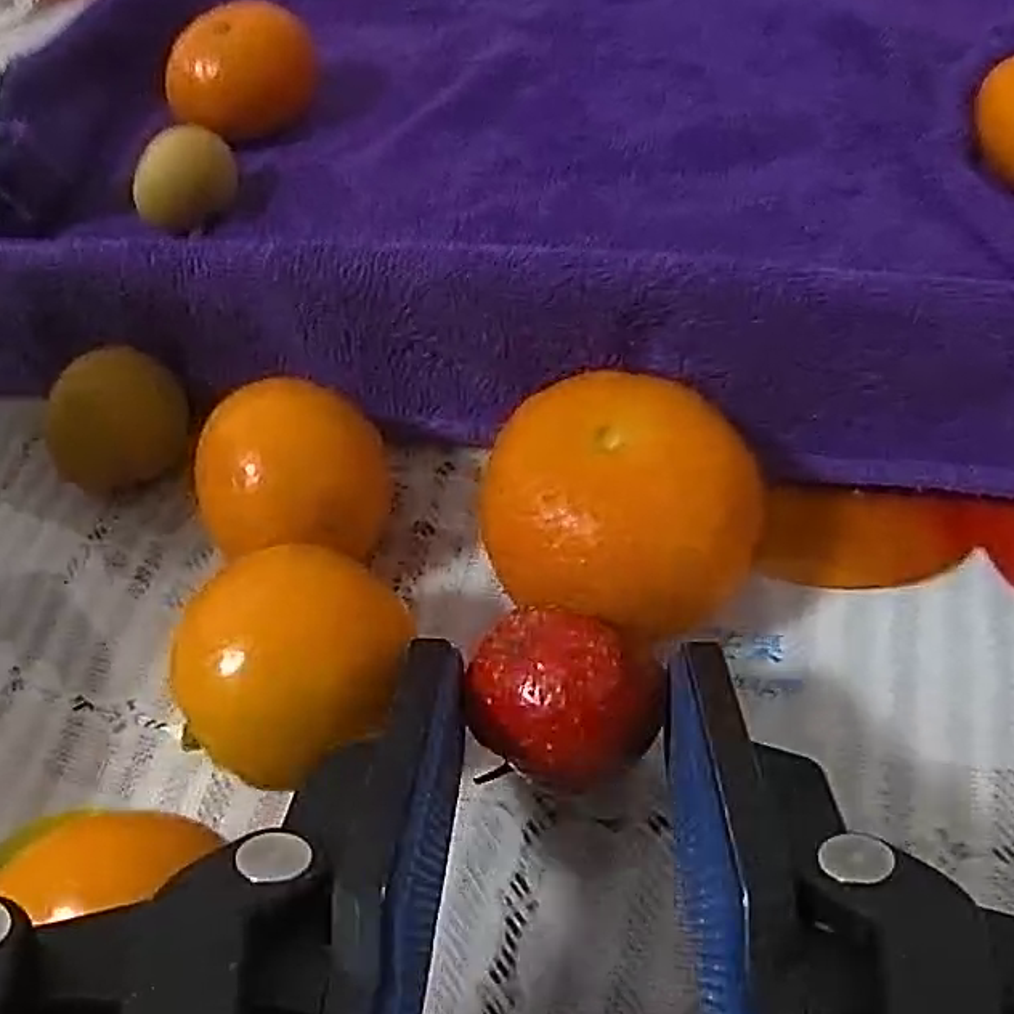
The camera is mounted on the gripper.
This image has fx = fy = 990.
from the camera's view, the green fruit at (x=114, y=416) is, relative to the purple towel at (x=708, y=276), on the left.
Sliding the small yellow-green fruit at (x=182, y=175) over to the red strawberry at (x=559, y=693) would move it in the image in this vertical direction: down.
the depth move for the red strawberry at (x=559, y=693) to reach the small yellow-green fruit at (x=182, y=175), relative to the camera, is farther
